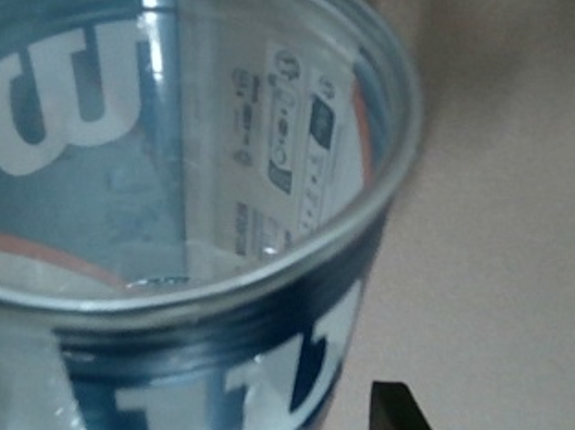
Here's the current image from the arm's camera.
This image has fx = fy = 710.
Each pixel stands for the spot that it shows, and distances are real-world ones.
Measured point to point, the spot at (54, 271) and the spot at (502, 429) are 6.9 inches apart.
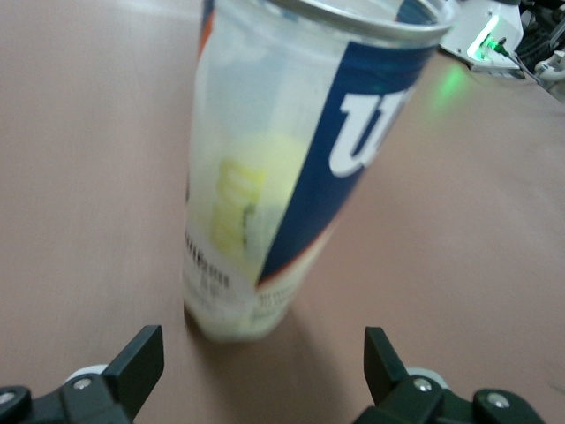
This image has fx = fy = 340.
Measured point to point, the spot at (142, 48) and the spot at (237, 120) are 16.1 inches apart.
